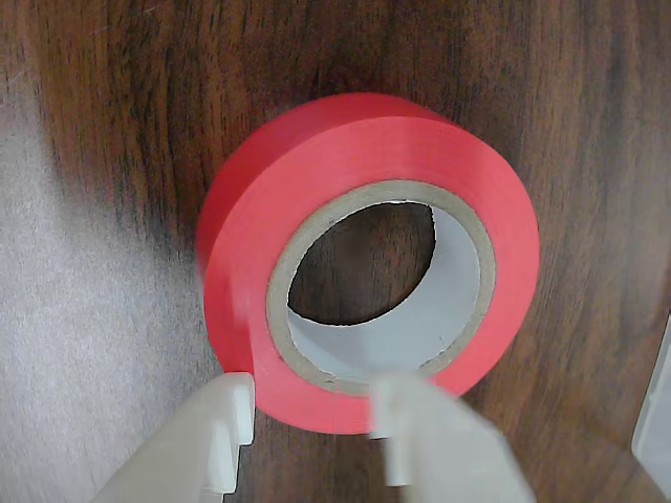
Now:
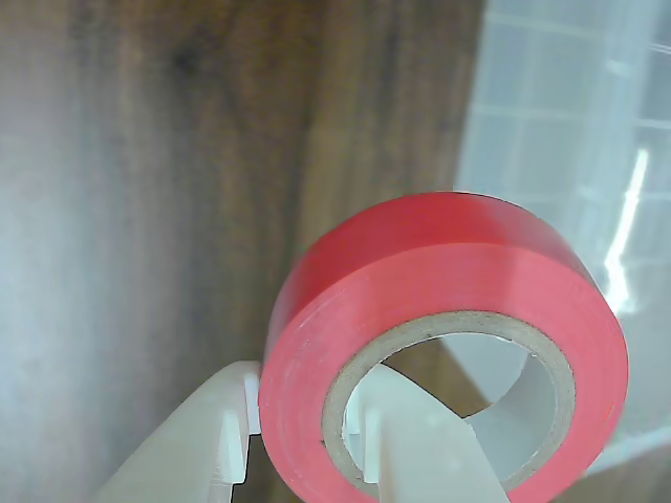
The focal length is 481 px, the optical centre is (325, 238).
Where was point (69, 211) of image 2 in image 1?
[114, 322]
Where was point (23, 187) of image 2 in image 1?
[29, 282]
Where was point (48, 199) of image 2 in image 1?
[75, 303]
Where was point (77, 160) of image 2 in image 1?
[118, 241]
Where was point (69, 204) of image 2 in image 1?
[113, 312]
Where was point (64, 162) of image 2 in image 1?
[95, 244]
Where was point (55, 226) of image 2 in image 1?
[91, 345]
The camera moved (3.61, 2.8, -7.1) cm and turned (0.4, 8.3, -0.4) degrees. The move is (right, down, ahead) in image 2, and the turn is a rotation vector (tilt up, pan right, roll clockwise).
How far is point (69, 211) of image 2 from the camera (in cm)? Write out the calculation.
In image 1: (114, 322)
Lens distortion: too large to triangulate
Depth ≈ 15.6 cm
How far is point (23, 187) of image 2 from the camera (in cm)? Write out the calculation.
In image 1: (29, 282)
Lens distortion: too large to triangulate
Depth ≈ 14.6 cm
